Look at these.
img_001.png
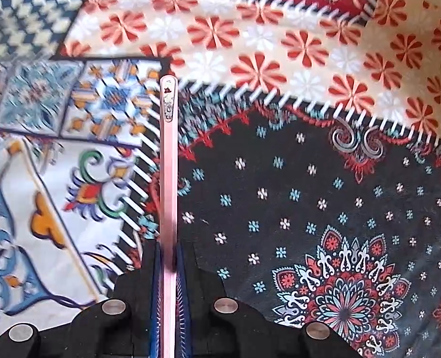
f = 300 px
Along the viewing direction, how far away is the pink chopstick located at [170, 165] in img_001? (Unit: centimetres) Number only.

12.3

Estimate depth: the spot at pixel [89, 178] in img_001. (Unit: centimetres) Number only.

17.3

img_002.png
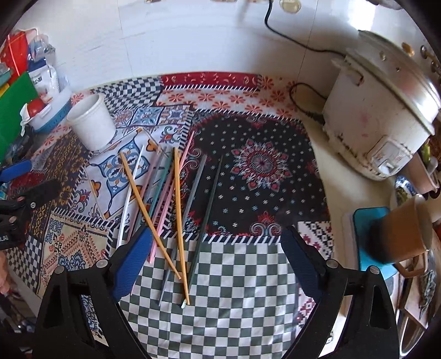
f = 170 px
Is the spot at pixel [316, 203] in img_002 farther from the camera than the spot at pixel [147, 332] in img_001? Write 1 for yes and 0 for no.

1

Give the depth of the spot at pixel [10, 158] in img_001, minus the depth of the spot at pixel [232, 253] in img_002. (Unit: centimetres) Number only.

-3.6

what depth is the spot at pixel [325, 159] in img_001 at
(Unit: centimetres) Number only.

18.6

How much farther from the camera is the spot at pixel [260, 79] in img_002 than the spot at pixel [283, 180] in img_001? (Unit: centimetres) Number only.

17.7

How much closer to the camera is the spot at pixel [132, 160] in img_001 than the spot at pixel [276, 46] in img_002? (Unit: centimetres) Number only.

10.1

